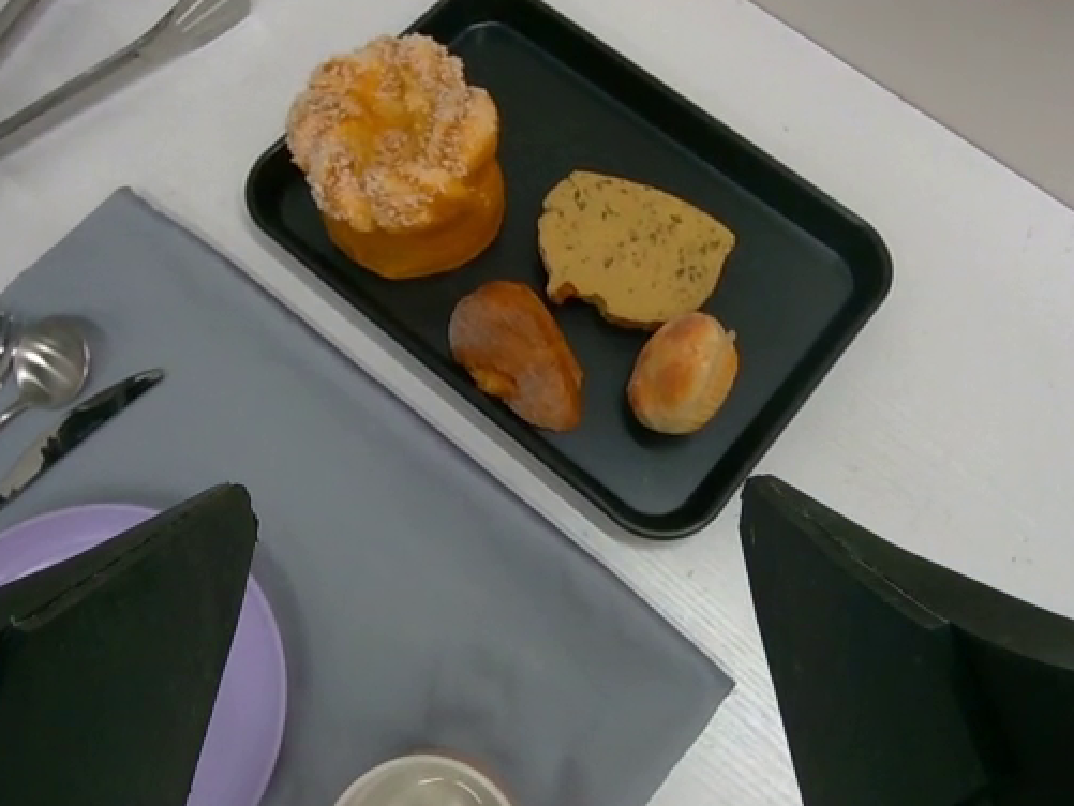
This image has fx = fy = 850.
width of the bread seen at x=509, y=341 - 5.5 cm.
the bread seen at x=509, y=341 length estimate - 9.5 cm.
point-to-point distance the purple plate seen at x=243, y=747–the black tray seen at x=809, y=271 - 41.0 cm.
